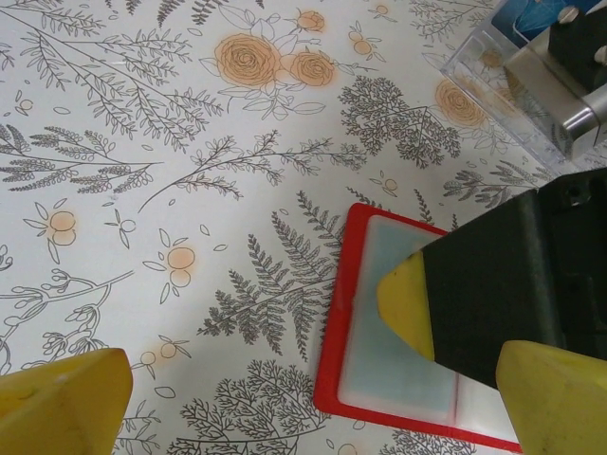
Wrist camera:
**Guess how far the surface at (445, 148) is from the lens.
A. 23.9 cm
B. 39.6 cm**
A

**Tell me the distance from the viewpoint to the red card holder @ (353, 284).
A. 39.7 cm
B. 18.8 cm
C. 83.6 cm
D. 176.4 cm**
B

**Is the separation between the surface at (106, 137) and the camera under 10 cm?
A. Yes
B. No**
B

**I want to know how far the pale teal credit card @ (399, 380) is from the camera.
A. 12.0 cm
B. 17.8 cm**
B

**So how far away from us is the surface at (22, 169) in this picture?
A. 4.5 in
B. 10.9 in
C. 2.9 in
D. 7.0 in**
D

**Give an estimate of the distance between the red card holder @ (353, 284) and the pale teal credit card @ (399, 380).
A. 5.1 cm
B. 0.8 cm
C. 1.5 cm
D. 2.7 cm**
A

